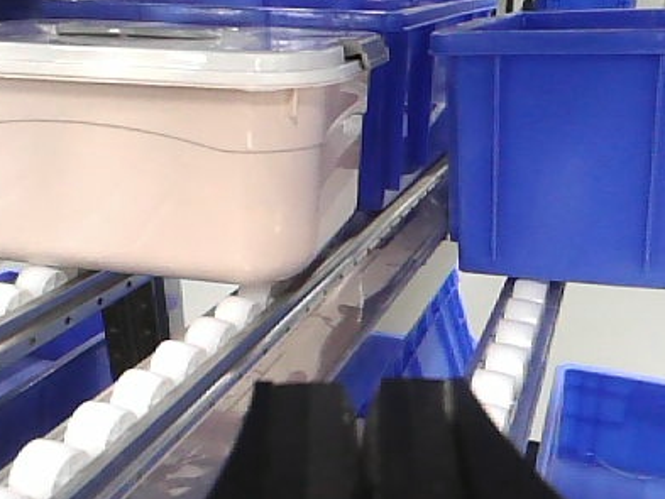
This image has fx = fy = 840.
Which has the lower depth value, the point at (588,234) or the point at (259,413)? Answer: the point at (259,413)
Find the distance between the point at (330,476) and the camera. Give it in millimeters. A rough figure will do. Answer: 94 mm
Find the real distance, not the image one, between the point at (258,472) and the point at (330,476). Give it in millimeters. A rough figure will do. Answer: 8 mm
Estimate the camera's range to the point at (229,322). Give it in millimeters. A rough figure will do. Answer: 513 mm
